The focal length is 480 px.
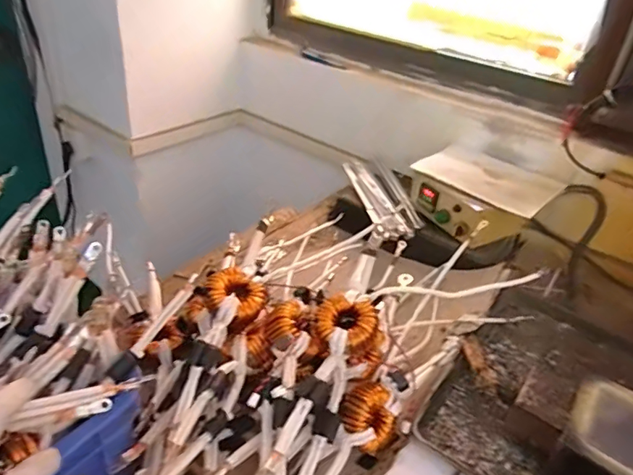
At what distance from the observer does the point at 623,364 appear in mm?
759

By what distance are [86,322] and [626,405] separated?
2.092ft

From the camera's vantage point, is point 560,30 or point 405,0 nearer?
point 560,30

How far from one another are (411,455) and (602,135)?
71.6 centimetres

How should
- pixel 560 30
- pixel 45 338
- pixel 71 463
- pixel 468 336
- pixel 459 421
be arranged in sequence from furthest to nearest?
pixel 560 30
pixel 468 336
pixel 459 421
pixel 45 338
pixel 71 463

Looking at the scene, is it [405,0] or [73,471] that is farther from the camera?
[405,0]

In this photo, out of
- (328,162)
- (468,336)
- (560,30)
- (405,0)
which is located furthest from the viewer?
(328,162)

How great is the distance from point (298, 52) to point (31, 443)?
1.15 m

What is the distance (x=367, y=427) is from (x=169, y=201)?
1074mm

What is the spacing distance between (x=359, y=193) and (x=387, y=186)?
15.1 cm

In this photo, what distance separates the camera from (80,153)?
1.34 metres

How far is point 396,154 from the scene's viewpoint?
1171mm

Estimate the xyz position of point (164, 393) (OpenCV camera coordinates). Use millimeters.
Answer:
(-189, 194, 590)

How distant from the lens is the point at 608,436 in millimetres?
546

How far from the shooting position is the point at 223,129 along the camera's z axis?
1.43m

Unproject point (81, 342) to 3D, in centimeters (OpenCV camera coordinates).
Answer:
(-24.3, 10.9, 49.2)

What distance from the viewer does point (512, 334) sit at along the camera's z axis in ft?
2.59

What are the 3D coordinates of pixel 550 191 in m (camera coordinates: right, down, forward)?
(0.464, -0.091, 0.945)

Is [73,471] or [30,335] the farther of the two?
[30,335]

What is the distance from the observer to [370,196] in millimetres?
1032

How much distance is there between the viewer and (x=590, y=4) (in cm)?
92.7

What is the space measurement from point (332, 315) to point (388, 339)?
10.6cm

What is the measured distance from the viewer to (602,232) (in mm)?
982
